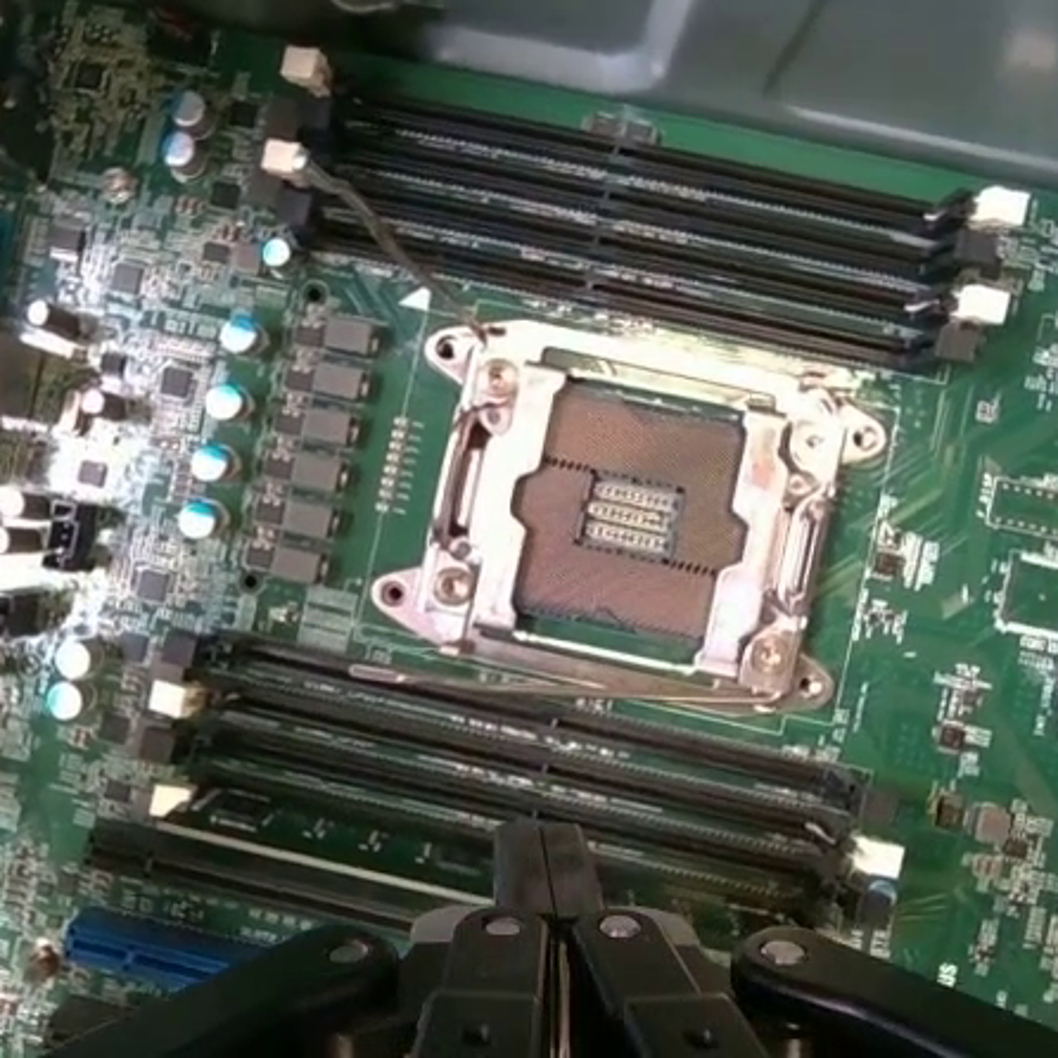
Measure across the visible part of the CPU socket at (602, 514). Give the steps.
True span ~ 8.4 cm
Edge pixels: (440, 480), (818, 561)
Apparent span = sqrt((818 - 440)**2 + (561 - 480)**2) = 387 px
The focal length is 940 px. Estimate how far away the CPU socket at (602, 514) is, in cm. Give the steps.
Distance = focal length * true span / apparent span = 940 * 8.4 / 387 = 20.4 cm
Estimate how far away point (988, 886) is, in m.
0.203
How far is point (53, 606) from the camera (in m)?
0.213
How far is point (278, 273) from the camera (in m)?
0.212
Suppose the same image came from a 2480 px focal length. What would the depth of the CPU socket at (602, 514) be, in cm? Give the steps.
Distance = focal length * true span / apparent span = 2480 * 8.4 / 387 = 53.8 cm
